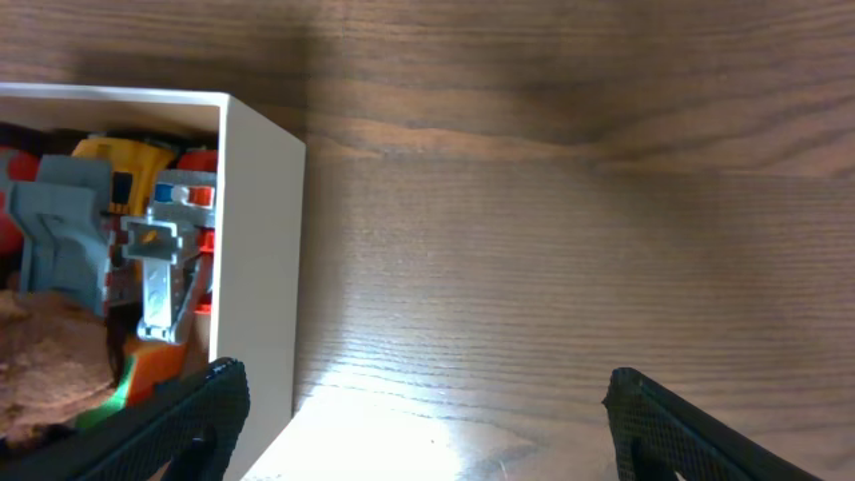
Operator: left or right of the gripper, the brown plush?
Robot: left
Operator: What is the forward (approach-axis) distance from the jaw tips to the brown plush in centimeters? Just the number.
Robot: 7.7
